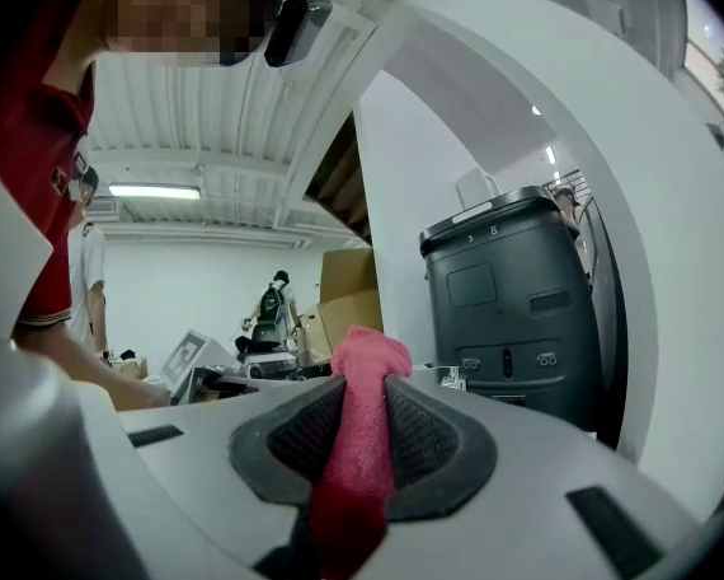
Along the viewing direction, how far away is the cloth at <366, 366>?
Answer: 9cm
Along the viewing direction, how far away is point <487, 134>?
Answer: 226cm
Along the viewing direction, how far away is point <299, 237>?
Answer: 329cm
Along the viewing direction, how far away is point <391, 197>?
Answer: 100cm
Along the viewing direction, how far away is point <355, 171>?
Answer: 199cm
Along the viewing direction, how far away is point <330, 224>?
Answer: 323cm
